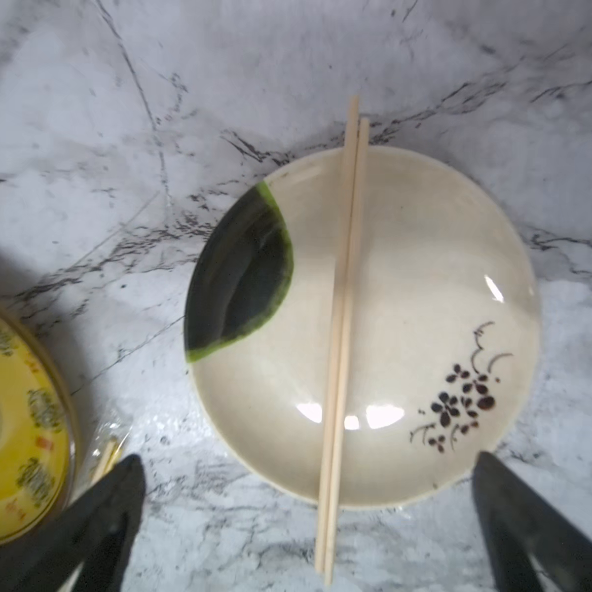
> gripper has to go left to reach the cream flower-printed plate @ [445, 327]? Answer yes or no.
no
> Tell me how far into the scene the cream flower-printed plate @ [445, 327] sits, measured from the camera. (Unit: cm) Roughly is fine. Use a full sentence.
In camera coordinates, the cream flower-printed plate @ [445, 327] has a depth of 16 centimetres.
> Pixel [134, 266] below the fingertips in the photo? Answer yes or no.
No.
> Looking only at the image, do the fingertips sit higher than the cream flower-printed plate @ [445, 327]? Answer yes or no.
No.
